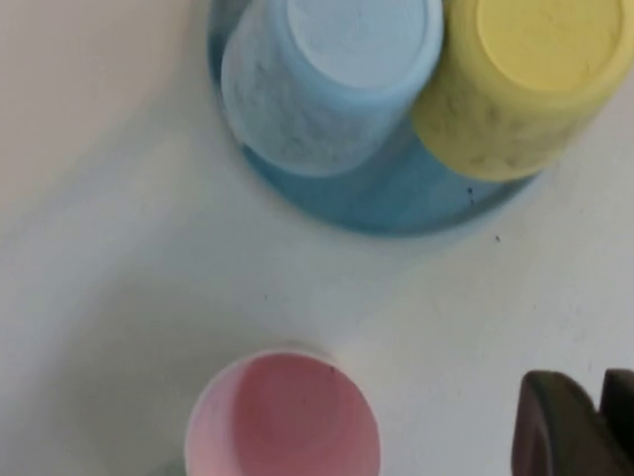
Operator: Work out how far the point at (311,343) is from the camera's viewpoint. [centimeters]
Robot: approx. 37.8 centimeters
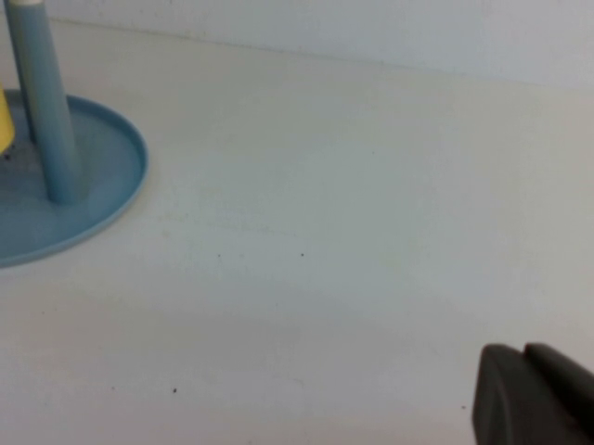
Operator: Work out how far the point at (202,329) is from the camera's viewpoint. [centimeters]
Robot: approx. 29.8 centimeters
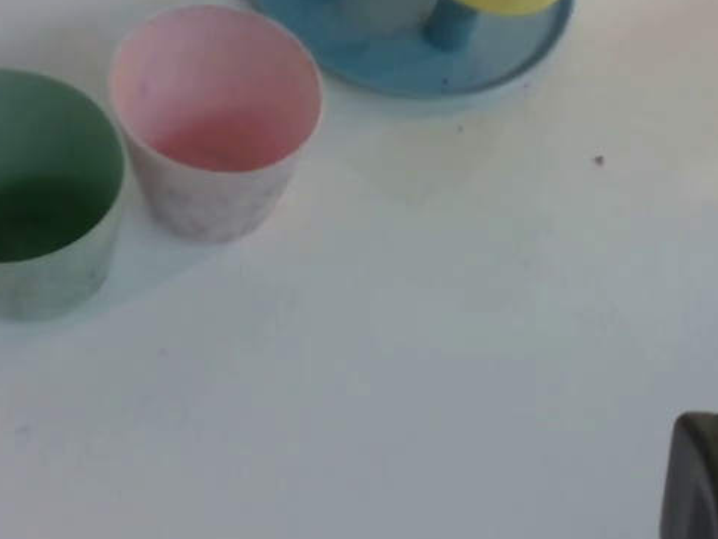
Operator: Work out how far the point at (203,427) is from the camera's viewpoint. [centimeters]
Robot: approx. 38.5 centimeters
